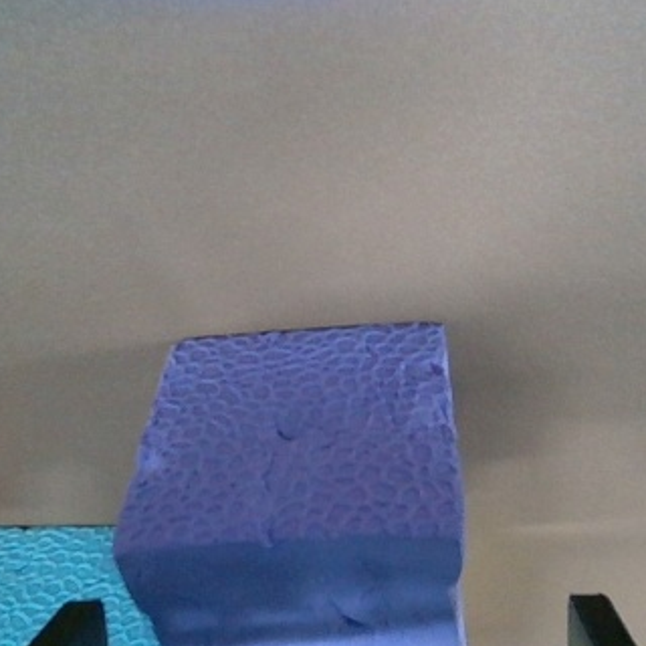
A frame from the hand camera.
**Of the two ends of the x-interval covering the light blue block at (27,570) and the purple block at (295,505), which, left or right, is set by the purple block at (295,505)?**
right

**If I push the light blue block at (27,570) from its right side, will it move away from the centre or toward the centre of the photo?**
away from the centre

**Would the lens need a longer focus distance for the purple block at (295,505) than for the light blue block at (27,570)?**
no

